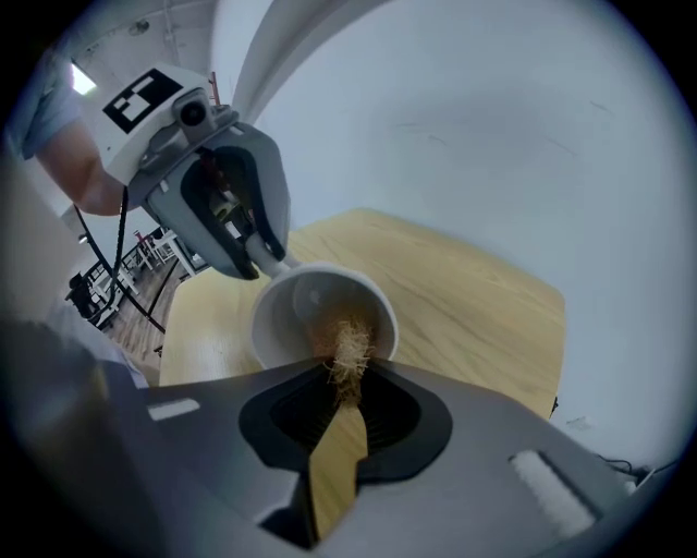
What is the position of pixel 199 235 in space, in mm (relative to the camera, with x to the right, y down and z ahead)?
(-90, -24, 76)

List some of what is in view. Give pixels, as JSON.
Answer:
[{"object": "brush", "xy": [346, 354]}, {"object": "cup", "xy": [310, 312]}]

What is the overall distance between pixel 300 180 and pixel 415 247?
0.798 metres

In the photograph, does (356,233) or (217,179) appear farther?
(356,233)

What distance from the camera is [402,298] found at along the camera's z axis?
0.747 ft

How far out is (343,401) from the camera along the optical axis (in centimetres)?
9.2

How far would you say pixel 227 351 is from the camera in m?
0.177

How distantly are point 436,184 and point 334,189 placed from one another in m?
0.427

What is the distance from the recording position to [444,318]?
0.633 ft

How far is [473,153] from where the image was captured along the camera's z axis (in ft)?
0.734

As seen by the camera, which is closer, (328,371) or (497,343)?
(328,371)

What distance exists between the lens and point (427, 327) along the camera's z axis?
0.616 ft

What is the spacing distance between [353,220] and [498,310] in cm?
39.9

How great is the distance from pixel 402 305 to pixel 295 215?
1.130 m

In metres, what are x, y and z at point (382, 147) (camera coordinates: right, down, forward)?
(0.085, -0.342, 0.367)

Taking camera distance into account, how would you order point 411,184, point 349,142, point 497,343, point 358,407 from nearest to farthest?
point 358,407 < point 497,343 < point 411,184 < point 349,142

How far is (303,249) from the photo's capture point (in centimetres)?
36.5

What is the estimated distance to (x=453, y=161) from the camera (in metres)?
0.263
